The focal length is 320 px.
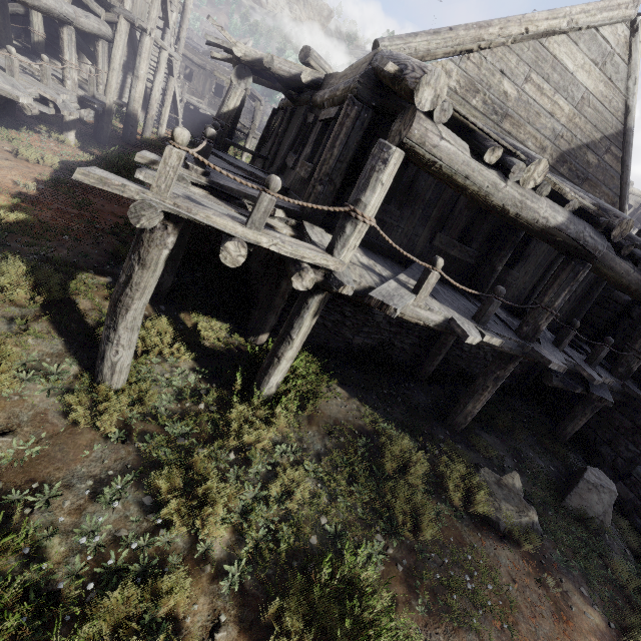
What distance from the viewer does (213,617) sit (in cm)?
320

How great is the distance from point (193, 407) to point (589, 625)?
6.58 meters

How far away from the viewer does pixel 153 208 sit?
3545mm

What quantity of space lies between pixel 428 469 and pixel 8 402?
20.8 feet

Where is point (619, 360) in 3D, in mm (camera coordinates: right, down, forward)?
(7856, 1040, 8422)

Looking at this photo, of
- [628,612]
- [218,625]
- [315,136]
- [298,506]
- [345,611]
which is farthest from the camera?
[315,136]

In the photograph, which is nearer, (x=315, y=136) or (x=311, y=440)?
(x=311, y=440)

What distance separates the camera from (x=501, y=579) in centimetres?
457

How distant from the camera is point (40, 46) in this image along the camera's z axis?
40.5ft

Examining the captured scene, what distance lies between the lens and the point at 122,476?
3930 mm

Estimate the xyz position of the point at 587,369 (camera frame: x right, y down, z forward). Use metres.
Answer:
(6.15, 1.12, 7.38)

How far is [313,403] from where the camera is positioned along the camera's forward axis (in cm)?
595

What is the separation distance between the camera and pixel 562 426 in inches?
361

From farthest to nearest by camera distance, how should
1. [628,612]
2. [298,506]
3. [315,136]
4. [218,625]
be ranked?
[315,136]
[628,612]
[298,506]
[218,625]

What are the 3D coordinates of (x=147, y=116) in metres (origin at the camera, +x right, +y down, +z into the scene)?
(-9.37, -11.06, 17.39)

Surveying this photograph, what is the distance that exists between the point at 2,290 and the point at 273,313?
4.37 metres

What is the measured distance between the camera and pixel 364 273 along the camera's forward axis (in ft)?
17.3

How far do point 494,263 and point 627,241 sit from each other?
2.37 meters

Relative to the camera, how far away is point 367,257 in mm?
6289

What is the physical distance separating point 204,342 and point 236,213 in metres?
2.76

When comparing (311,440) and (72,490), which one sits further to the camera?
(311,440)

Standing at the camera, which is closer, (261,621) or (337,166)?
(261,621)

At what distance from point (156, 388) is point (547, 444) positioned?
955cm
